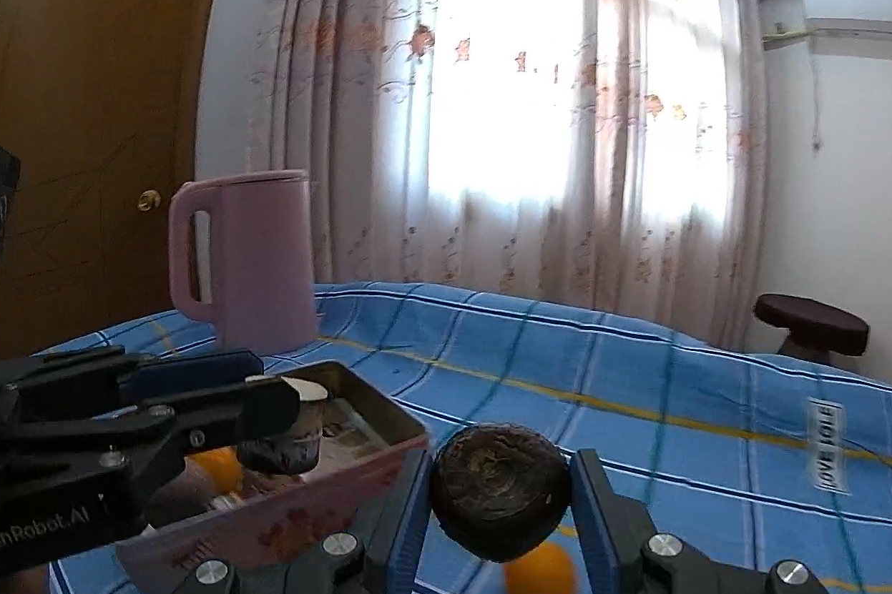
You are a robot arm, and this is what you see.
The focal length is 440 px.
Which way should a virtual pan shift the view, right or left, so that the pink jug drifts toward the edge? -> Right
If the dark brown round fruit at (x=498, y=485) slides left in the image, does the sideways gap between it and the pink jug get smaller? -> Yes
Suppose the lens is sharp at the distance of the pink jug. Is the dark brown round fruit at (x=498, y=485) blurry from being in front of the focus or behind the focus? -> In front of the focus
